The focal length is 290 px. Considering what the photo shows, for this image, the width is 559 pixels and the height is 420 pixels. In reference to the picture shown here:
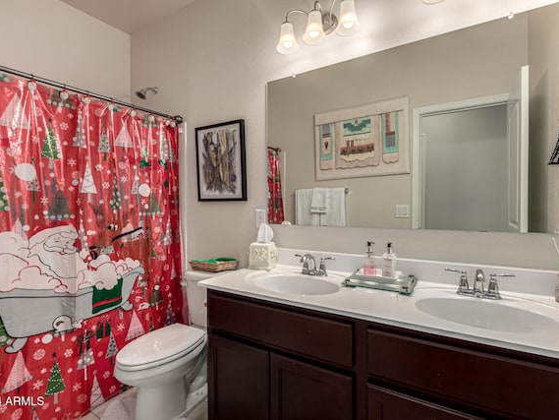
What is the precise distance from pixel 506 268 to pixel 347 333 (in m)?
0.77

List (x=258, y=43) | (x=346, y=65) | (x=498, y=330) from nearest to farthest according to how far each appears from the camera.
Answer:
(x=498, y=330), (x=346, y=65), (x=258, y=43)

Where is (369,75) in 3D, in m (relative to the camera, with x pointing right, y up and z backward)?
(0.49, 0.72, -1.53)

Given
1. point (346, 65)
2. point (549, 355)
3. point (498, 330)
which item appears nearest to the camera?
point (549, 355)

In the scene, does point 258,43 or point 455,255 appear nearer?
point 455,255

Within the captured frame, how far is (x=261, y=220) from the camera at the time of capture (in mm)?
1889

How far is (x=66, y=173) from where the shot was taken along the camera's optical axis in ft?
5.39

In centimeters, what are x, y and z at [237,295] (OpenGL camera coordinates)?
(-20, -40, -137)

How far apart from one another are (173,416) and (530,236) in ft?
6.61

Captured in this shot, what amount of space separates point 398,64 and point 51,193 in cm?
193

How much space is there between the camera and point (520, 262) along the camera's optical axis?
121cm

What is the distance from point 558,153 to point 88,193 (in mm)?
2327

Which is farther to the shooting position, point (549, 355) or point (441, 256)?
point (441, 256)

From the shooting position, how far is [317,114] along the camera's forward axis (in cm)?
169

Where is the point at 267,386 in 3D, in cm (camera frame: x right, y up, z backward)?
(-5, -77, -126)

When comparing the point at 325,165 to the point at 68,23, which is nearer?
the point at 325,165

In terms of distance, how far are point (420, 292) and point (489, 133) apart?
2.51ft

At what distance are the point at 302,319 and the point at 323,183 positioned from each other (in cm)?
81

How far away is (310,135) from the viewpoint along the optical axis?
5.61 feet

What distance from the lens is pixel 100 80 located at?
7.86 ft

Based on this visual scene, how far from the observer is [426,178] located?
1.38 meters

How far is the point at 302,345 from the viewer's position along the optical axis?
1.17 meters

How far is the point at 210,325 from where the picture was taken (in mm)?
1464
